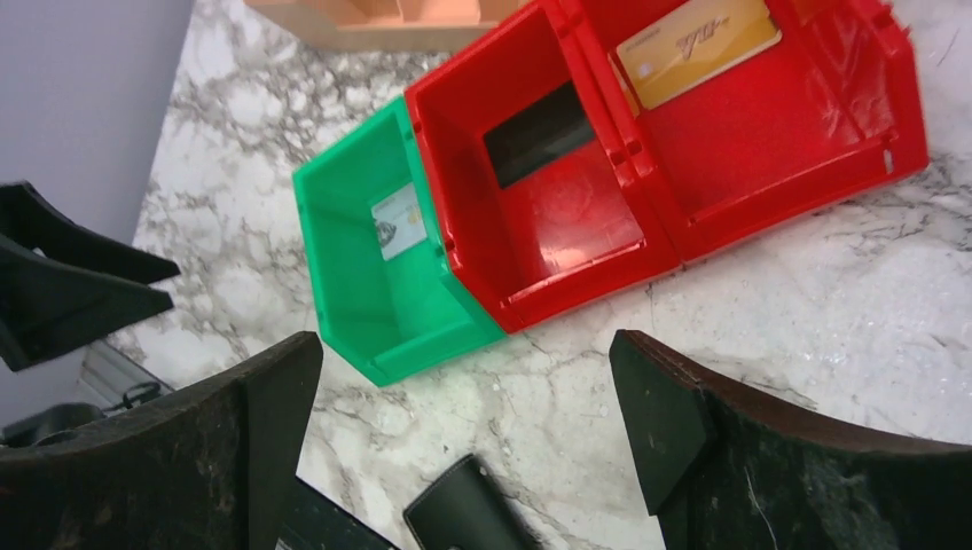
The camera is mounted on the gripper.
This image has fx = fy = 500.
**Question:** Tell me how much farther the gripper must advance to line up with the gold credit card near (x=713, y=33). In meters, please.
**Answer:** 0.237

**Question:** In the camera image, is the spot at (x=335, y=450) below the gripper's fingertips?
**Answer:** yes

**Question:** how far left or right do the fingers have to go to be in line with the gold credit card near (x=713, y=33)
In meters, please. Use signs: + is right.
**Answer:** +0.152

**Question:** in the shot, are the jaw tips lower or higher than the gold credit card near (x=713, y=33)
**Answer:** lower

